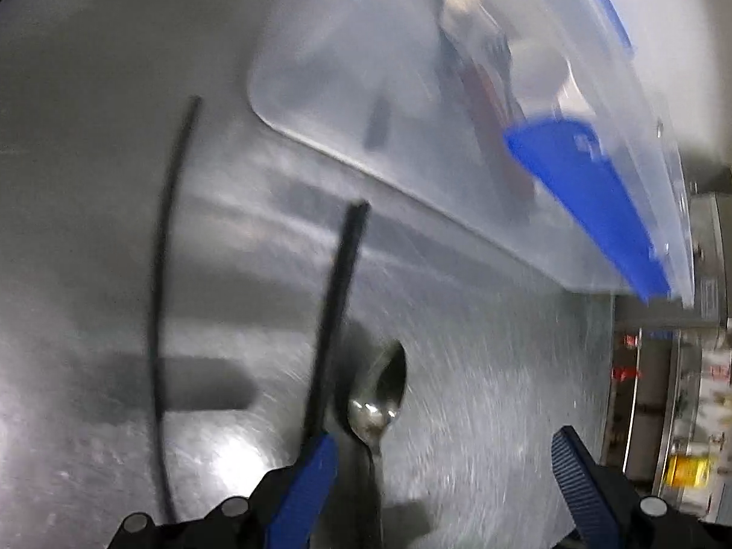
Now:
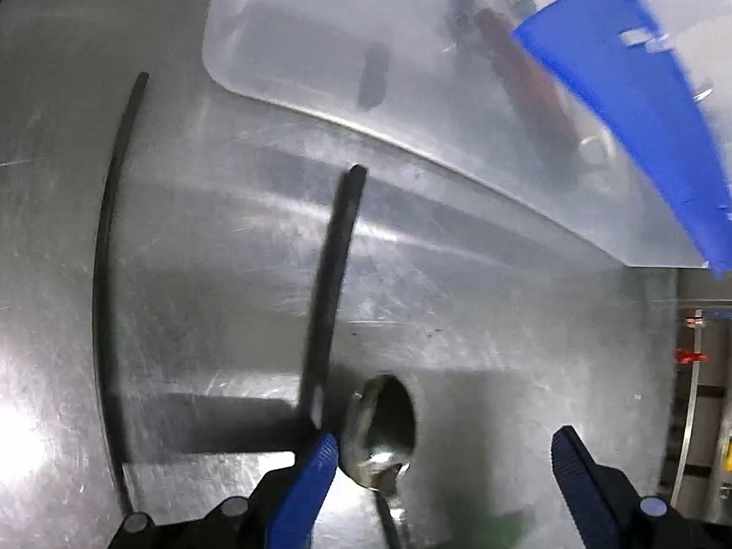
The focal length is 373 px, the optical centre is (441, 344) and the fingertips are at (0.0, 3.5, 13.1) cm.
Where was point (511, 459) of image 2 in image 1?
[466, 448]
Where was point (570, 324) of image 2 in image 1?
[517, 337]
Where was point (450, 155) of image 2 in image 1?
[430, 193]
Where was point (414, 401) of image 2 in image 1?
[407, 374]
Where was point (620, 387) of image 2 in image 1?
[560, 395]
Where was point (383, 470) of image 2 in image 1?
[382, 424]
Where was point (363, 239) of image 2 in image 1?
[363, 259]
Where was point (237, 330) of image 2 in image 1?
[265, 324]
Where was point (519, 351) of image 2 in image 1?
[475, 357]
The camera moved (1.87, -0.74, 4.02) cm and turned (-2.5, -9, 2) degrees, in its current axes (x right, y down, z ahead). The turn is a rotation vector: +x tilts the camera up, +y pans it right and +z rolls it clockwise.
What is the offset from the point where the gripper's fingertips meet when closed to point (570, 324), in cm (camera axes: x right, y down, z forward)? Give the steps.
In image 1: (517, 337)
Lens distortion: too large to triangulate
Depth by eye ≈ 25.6 cm
Right of the camera ≈ 9.3 cm
Down from the camera ≈ -1.4 cm
From the fingertips = (right, down, depth) - fingertips = (9.3, -1.4, 25.6) - (0.0, 3.5, 13.1) = (9.3, -4.9, 12.5) cm
Between the fingers? no
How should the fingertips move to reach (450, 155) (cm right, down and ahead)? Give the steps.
In image 1: (430, 193)
Lens distortion: significant, but it mostly cancels in the depth
Without the rotation = (430, 193) rotated by (2.5, 9, -2) degrees = (483, 172)
Disparity in x = 483 - 450 = 33 px
Pixels from centre = 483 - 441 = 42 px
Depth = (focal length · move right - pixels from centre · move ahead) / disparity = (373 · 1.87 - 42 · 4.02) / 33 = (697.51 - 168.84) / 33 = 528.67 / 33 = 16.0 cm
Right of the camera ≈ 0.4 cm
Down from the camera ≈ -8.9 cm
From the fingertips = (right, down, depth) - fingertips = (0.4, -8.9, 16.0) - (0.0, 3.5, 13.1) = (0.4, -12.4, 2.9) cm
Between the fingers? no
